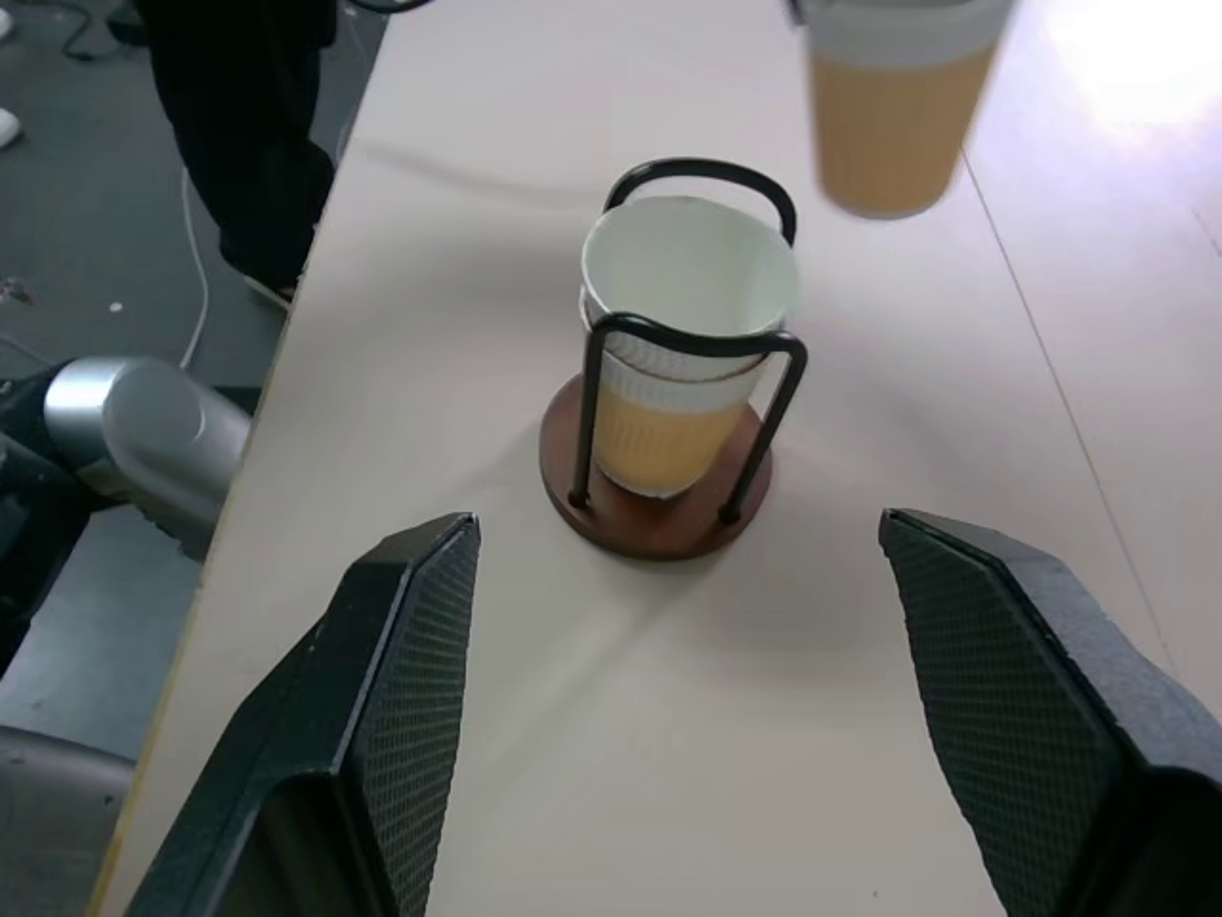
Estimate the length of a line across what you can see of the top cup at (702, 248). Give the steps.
True size ≈ 7.0 cm
Edges: (583, 248), (791, 248)
Size in the image = 791 − 583 = 208 px
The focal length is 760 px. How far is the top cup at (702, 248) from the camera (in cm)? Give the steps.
Depth = focal length × true size ÷ size in the image = 760 × 7.0 ÷ 208 = 25.6 cm
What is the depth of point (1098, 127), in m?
0.52
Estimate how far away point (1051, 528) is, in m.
0.34
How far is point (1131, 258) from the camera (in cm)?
44.9
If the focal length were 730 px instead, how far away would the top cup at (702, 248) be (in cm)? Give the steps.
Depth = focal length × true size ÷ size in the image = 730 × 7.0 ÷ 208 = 24.6 cm
